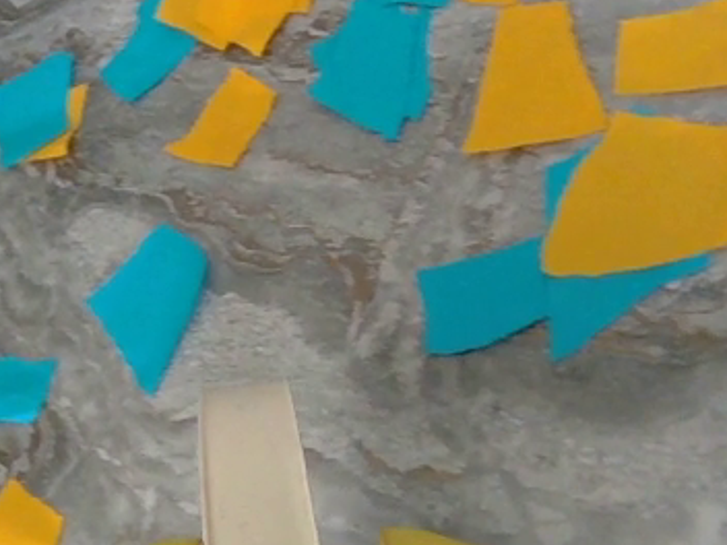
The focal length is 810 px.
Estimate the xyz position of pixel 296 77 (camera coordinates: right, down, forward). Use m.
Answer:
(-0.033, -0.094, 0.385)

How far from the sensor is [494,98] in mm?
344

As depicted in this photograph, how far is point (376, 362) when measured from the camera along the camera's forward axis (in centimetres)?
31.0

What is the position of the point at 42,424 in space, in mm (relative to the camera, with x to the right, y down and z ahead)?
(-142, 67, 344)

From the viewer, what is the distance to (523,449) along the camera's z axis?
11.05 inches

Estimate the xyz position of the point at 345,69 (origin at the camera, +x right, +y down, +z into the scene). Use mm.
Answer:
(-9, -95, 376)

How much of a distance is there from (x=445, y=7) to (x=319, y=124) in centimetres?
8.0

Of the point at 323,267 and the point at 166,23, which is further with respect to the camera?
the point at 166,23

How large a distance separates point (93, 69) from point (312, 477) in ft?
0.878

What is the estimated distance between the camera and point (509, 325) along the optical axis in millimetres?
299

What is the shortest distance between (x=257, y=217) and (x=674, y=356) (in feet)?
0.581

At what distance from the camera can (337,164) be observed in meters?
0.356

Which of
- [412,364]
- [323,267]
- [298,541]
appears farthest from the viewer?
[323,267]

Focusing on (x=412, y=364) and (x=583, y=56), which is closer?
(x=412, y=364)

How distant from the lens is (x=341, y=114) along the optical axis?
0.364 m

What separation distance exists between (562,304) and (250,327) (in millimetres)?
124

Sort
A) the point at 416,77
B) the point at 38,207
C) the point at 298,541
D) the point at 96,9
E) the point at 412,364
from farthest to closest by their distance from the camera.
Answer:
the point at 96,9 > the point at 38,207 > the point at 416,77 > the point at 412,364 > the point at 298,541

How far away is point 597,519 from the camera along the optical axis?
0.265 metres

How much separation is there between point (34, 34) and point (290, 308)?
0.267 meters

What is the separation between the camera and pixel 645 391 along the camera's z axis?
0.910 ft

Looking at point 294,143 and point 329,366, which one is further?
point 294,143

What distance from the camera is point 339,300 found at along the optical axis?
1.071ft

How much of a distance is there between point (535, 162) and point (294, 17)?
15.3 centimetres
